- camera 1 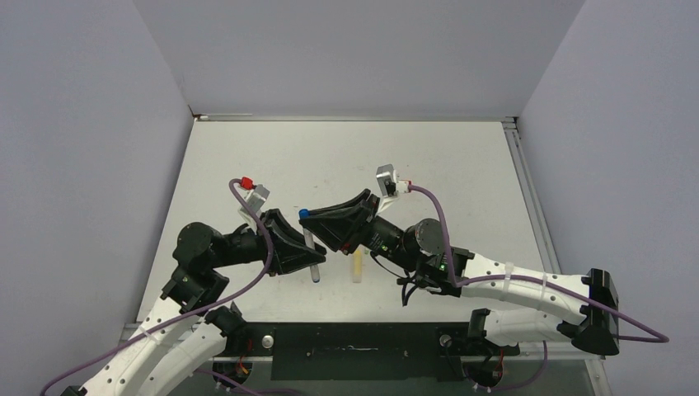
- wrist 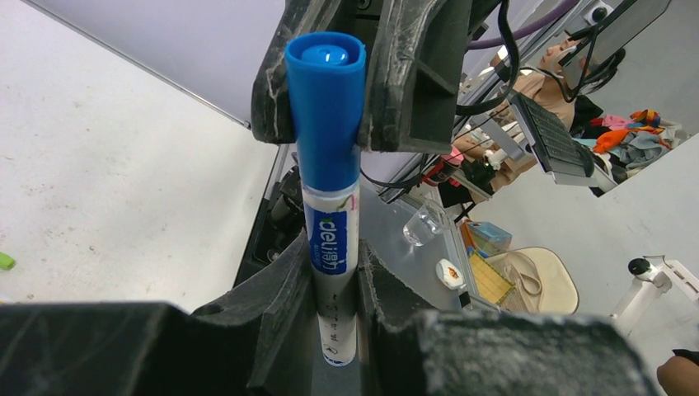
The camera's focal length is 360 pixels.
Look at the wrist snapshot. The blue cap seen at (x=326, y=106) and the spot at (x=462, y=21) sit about 9.6 cm from each other.
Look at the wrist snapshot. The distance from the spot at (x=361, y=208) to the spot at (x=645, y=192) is 225.3 cm.
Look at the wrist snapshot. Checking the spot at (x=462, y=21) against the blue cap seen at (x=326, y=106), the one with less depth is the blue cap seen at (x=326, y=106).
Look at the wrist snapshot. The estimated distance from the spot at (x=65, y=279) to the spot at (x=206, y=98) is 52.7 cm.
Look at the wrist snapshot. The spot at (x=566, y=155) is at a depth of 69.2 cm.
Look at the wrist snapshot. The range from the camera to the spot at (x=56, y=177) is 45.4 cm.
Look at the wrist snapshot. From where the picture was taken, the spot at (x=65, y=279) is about 38.8 cm away.
